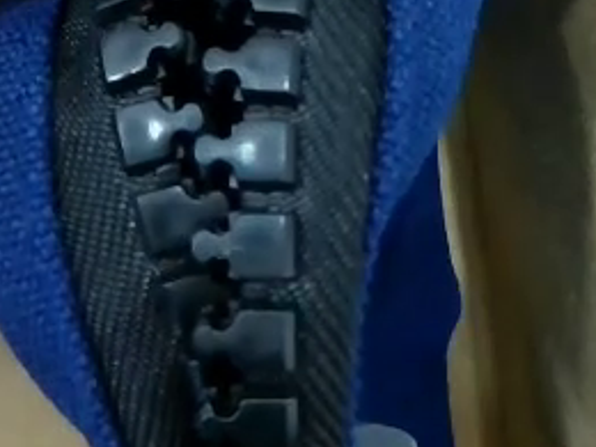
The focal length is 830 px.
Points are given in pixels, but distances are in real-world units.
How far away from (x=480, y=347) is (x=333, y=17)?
16.0 cm

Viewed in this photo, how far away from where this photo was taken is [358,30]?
0.079m

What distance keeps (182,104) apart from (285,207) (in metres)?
0.013

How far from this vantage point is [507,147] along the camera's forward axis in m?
0.167

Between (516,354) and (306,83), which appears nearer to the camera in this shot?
(306,83)

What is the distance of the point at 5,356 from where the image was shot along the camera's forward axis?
193 mm

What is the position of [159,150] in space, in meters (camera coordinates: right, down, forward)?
(-0.013, -0.007, 0.075)

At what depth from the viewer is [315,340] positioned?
8.0 centimetres

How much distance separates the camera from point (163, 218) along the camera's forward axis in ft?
0.249

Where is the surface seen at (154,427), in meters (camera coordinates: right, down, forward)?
(-0.014, 0.020, 0.080)

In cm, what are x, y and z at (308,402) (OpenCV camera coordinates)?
(0.1, 1.8, 8.1)

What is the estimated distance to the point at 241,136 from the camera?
0.075m

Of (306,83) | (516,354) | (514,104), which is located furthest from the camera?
(516,354)

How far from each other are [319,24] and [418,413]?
0.263 ft

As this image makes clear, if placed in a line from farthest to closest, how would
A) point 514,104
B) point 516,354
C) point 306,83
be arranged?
point 516,354
point 514,104
point 306,83

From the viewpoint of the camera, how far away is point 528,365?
193 mm

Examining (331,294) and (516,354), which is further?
(516,354)

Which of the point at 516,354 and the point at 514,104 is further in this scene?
the point at 516,354

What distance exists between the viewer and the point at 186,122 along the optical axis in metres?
0.075

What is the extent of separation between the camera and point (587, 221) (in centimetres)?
14.0

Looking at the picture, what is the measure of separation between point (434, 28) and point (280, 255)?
0.028 metres
